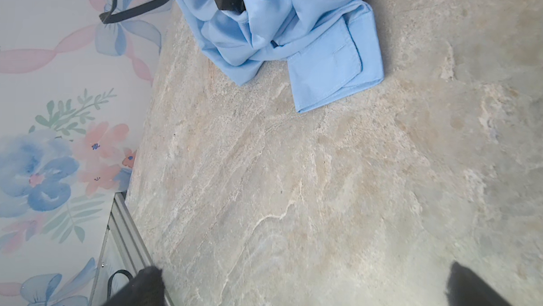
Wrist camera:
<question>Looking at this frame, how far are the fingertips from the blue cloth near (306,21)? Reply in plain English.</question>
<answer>Looks like 18.6 cm.</answer>
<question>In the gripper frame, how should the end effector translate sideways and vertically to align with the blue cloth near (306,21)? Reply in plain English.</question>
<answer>Go 0.2 cm to the right and 4.0 cm up.</answer>
